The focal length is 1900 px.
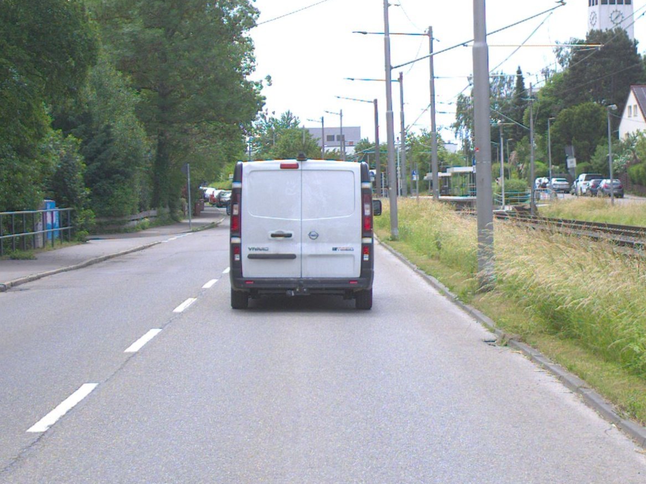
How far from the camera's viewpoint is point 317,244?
23.3 metres

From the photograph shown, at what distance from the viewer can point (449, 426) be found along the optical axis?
1247cm

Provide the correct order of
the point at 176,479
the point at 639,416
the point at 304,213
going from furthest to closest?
the point at 304,213 → the point at 639,416 → the point at 176,479

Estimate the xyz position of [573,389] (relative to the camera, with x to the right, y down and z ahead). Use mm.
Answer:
(1990, 1158, 15035)

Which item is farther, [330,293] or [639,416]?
[330,293]

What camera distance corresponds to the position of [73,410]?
13486 mm

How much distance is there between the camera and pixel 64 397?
1437cm

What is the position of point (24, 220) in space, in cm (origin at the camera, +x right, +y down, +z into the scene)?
(-832, -60, 5295)

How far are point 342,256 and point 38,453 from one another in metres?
12.3

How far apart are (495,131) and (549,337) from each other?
23.4 feet

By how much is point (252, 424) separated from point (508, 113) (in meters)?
13.8

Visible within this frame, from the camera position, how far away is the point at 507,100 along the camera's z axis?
85.3 ft

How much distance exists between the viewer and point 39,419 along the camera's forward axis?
1300 cm

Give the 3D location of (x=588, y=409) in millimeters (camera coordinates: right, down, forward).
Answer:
(1927, 1208, 13791)

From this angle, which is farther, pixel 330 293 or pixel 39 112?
pixel 39 112

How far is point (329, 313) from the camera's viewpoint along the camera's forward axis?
24.1 meters

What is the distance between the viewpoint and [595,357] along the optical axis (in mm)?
17169

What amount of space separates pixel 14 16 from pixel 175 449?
35.7 metres

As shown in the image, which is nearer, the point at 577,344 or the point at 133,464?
the point at 133,464

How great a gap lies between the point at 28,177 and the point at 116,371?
36841 millimetres

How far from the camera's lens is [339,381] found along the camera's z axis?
15.4 meters

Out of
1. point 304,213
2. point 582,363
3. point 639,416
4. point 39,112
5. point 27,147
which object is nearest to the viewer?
point 639,416

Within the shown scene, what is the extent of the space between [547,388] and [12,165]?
3494 centimetres
